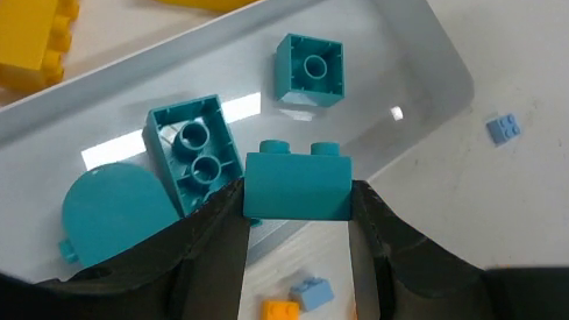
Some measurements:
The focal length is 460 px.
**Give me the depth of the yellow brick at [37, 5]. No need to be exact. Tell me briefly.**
177mm from the camera.

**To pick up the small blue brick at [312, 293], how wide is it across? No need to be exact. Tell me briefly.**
18mm wide.

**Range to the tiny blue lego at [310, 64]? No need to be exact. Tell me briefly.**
Approximately 242mm.

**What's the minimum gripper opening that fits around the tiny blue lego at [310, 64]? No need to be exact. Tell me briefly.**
36mm or so.

